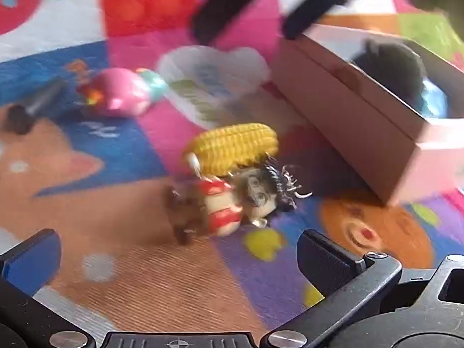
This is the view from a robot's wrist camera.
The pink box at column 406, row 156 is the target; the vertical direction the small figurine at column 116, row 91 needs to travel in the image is down.
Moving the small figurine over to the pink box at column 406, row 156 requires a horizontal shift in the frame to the right.
